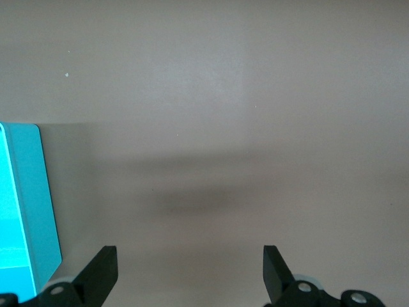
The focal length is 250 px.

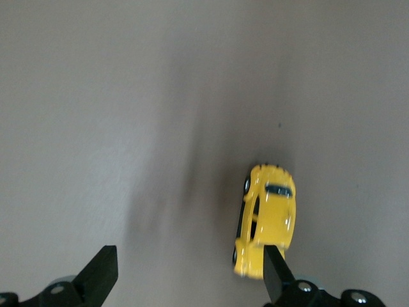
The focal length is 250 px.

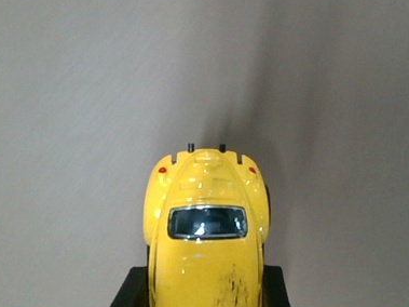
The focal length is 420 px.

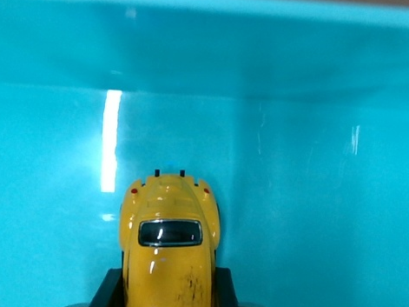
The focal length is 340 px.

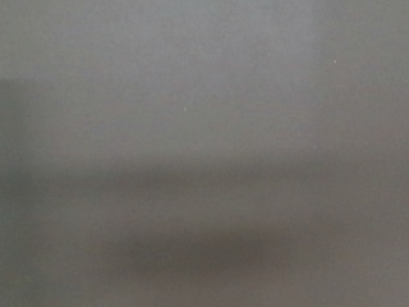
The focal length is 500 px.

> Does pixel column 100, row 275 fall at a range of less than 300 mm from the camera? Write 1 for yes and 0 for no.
0
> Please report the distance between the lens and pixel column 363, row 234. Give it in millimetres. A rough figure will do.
About 555 mm.
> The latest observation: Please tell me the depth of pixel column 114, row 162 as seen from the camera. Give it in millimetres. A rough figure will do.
The camera is 538 mm from pixel column 114, row 162.
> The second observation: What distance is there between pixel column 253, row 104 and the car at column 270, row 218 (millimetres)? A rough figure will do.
Best guess: 112 mm.
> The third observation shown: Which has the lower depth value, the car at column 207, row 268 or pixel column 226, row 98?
The car at column 207, row 268.
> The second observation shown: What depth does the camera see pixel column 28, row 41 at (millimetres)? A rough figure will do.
The camera is 219 mm from pixel column 28, row 41.
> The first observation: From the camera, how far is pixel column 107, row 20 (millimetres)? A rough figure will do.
Approximately 450 mm.
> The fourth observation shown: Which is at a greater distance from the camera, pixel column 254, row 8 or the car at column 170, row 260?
The car at column 170, row 260 sits farther back.
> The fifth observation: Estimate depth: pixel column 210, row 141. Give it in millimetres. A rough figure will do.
The depth is 534 mm.
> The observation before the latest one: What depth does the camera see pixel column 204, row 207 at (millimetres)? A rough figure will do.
About 149 mm from the camera.
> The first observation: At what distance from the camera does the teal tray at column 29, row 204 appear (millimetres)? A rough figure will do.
About 428 mm from the camera.
